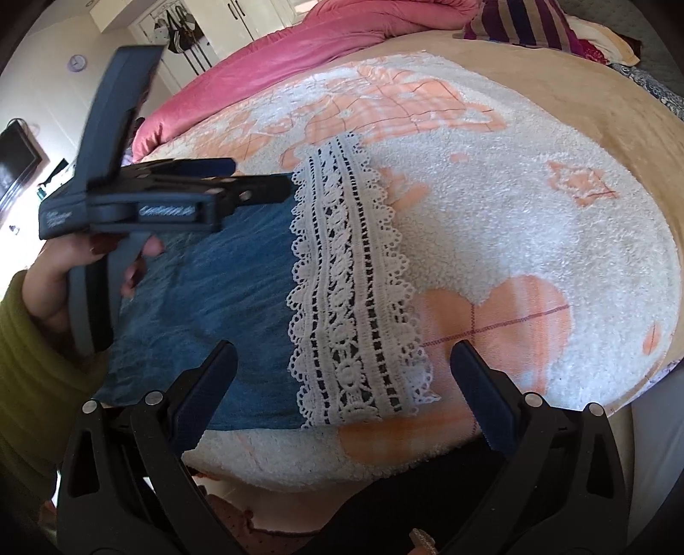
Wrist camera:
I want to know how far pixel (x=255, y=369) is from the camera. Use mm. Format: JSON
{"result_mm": 139}
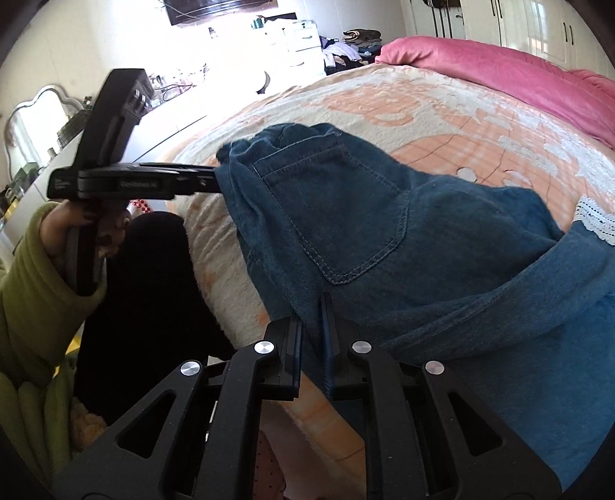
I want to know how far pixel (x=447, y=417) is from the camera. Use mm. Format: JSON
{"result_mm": 40}
